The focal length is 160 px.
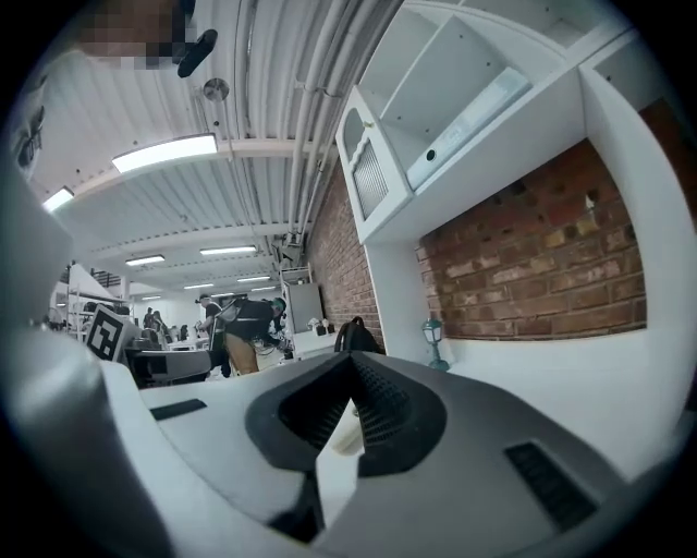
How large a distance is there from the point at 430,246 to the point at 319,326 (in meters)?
1.70

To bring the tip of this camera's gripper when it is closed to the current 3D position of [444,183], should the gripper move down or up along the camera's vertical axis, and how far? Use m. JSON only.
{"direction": "up", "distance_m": 0.257}

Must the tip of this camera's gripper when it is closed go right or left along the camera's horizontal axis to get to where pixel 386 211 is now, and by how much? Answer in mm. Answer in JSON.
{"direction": "right", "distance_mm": 114}

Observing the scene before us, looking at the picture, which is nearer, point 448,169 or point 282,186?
point 448,169

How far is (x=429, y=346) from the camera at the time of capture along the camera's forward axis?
0.63 metres

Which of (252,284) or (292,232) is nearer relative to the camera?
(292,232)

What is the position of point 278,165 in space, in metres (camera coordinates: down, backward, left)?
(-1.480, -1.938, 0.970)

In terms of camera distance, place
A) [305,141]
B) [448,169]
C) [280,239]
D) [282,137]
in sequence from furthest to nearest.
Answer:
[280,239] > [282,137] > [305,141] > [448,169]

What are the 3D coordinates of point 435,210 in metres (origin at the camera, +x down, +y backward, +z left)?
(-0.188, -0.452, -0.261)

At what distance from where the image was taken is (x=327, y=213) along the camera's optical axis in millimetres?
2183

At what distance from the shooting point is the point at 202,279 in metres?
4.59

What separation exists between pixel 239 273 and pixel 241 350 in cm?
424.5

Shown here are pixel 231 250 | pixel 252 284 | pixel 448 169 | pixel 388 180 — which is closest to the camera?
pixel 448 169

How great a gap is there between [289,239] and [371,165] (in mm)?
3284

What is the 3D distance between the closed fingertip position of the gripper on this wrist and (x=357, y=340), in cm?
95.2

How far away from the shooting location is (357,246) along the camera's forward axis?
1.43m

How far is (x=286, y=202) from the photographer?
9.125ft

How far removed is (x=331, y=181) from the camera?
1879mm

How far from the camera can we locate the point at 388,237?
614 millimetres

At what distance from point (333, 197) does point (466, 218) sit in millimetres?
1619

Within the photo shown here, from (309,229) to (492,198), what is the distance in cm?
329.3

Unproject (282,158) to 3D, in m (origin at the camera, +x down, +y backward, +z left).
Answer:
(-1.508, -1.844, 0.875)

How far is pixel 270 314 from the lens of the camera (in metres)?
1.66

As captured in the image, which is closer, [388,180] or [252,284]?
[388,180]

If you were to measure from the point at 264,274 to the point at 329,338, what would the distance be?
4.09m

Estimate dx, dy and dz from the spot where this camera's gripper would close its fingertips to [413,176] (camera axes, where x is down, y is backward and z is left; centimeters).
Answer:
(-28.9, -24.8, -16.3)

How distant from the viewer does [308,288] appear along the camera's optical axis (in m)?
2.95
